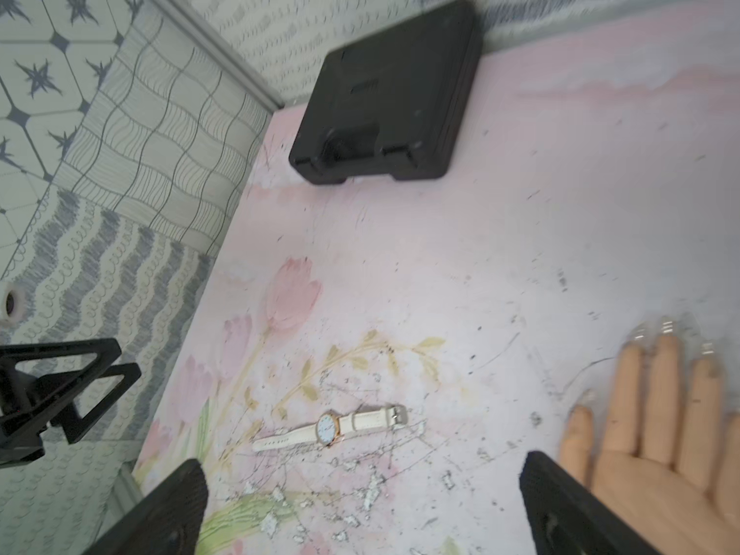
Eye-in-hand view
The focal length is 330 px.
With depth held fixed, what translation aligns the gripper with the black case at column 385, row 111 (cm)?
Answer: 2.6 cm to the right, 8.8 cm up
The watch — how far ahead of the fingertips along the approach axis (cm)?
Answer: about 19.6 cm
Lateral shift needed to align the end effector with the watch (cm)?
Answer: 3.1 cm to the left
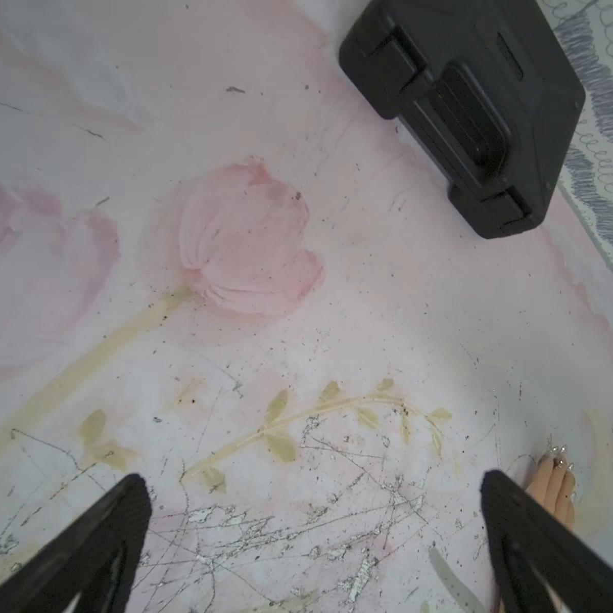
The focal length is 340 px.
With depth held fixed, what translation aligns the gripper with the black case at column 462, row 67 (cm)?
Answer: 12.0 cm to the right, 12.0 cm up
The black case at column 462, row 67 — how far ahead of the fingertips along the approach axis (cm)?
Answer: about 26.6 cm
